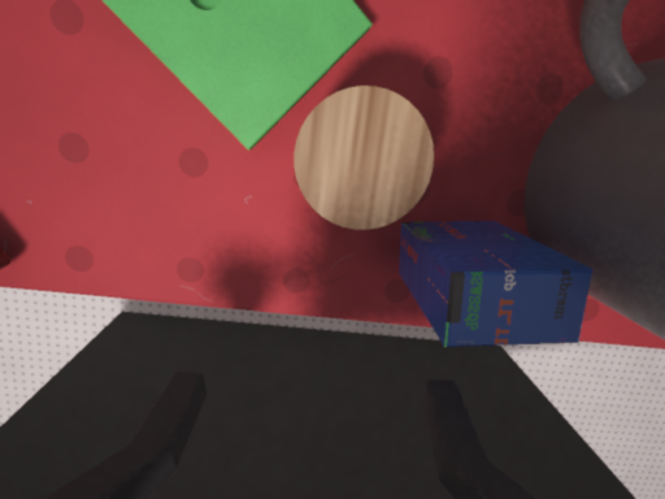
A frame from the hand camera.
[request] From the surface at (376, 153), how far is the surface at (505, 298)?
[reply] 5 centimetres.
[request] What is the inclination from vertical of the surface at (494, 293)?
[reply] 90 degrees.
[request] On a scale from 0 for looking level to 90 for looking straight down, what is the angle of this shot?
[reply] 73 degrees.
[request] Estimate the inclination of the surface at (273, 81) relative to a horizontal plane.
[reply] 0 degrees.
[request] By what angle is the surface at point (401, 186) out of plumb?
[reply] 90 degrees.
